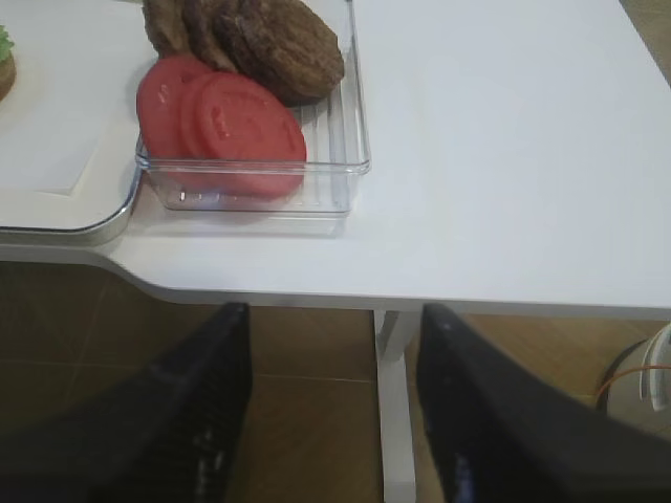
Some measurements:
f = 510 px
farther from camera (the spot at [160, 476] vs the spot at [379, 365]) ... spot at [379, 365]
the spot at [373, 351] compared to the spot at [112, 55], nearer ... spot at [112, 55]
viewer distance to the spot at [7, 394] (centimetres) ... 96.1
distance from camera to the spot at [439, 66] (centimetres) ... 43.7
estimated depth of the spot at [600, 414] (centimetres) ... 7.3
